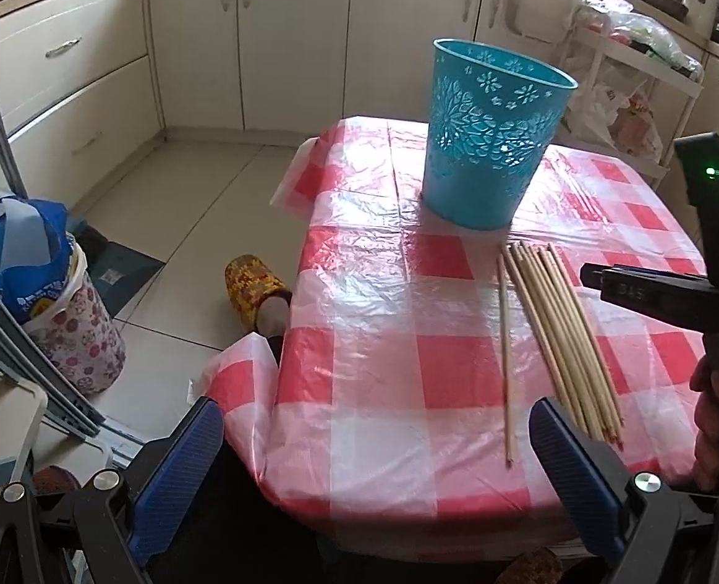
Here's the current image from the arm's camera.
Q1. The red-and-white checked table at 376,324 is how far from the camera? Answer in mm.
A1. 262 millimetres

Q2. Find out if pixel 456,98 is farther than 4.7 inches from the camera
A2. Yep

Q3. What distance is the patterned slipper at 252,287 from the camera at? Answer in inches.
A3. 28.7 inches

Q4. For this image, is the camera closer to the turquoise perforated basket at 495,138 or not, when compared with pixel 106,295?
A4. Yep

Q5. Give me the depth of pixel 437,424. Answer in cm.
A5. 21.2 centimetres

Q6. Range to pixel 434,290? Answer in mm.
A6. 291 millimetres

